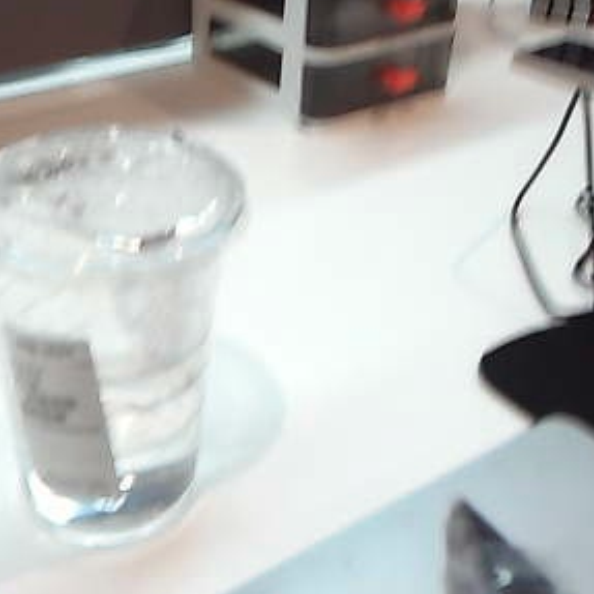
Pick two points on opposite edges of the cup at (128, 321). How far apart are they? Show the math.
True size: about 14.2 cm
Edge pixels: (74, 132), (183, 509)
Size in pixels = sqrt((183 - 74)^2 + (509 - 132)^2) = 392 px
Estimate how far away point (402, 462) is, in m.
0.36
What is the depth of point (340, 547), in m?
0.30
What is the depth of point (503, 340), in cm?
41.6
